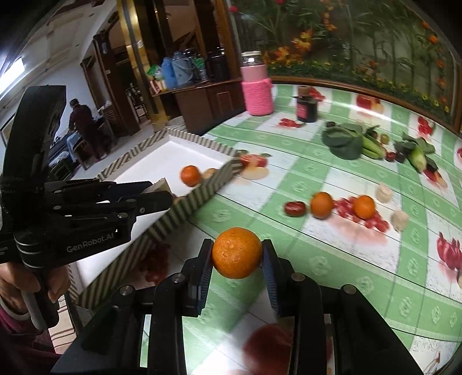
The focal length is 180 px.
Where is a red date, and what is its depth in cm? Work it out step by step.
Position in the image: (295, 208)
Edge pixels: (283, 209), (307, 209)
Apparent size = 307 - 283 = 24 px
True size ≈ 2.9 cm
Distance = focal length × true size / apparent size = 180 × 2.9 / 24 = 21.8 cm
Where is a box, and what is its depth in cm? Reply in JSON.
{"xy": [199, 193], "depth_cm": 23.4}
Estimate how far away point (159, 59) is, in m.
1.423
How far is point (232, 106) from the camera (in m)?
1.400
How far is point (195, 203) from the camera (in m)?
0.236
